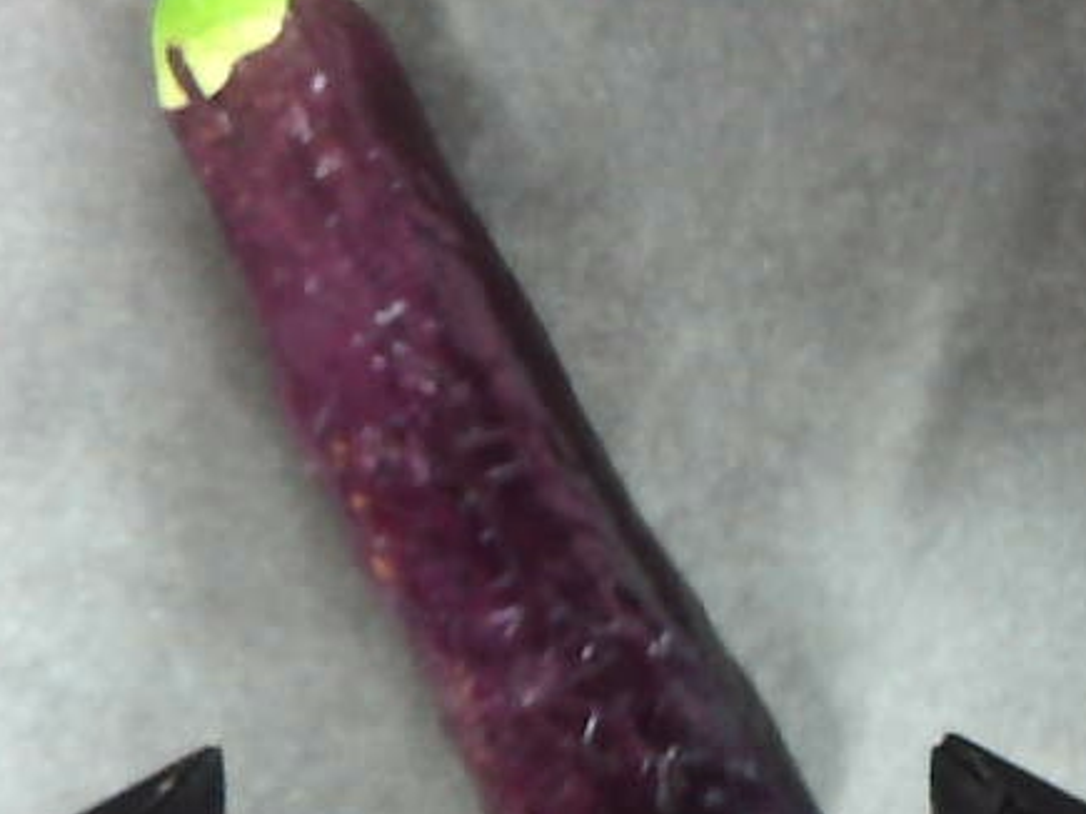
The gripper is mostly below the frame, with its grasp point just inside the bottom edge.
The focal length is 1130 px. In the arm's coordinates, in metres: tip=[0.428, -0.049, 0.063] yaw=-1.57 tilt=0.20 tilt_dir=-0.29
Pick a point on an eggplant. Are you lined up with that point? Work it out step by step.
Eggplant: pixel (515, 548)
Spot straight below the gripper: (576, 739)
Gap right in the image ≈ -0.008 m
Gap up in the image ≈ 0.025 m
Image right, in the arm's axes = (cos(yaw), sin(yaw)) = (cos(-1.57), sin(-1.57)) = (0.001, -1.000)
Image up, in the arm's axes = (-sin(yaw), cos(yaw)) = (1.000, 0.001)
Move = gap right * image right + gap up * image up = -0.008 * (0.001, -1.000) + 0.025 * (1.000, 0.001) = (0.025, 0.008) m
New position = tip + move = (0.428, -0.049) + (0.025, 0.008) = (0.453, -0.041) m
Length of the move = sqrt(0.025^2 + 0.008^2) = 0.026 m
Lined up (within 0.02 m)? 0.026 >= 0.02, so no
